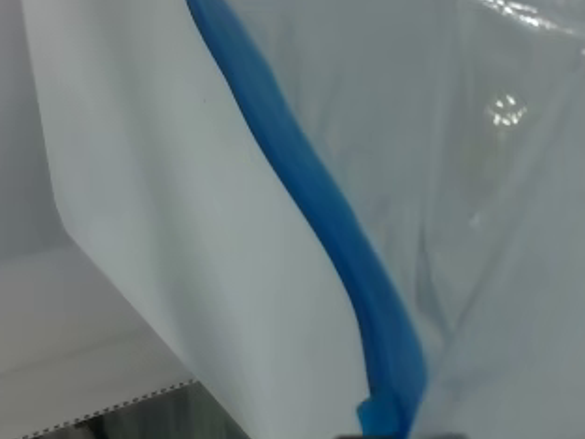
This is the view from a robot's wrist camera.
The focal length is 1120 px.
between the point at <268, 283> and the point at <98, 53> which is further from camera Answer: the point at <98, 53>
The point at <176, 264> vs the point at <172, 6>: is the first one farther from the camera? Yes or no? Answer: yes
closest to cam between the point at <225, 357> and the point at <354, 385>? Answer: the point at <354, 385>
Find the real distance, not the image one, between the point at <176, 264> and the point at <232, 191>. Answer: about 108 mm
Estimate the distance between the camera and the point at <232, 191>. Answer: about 478 mm
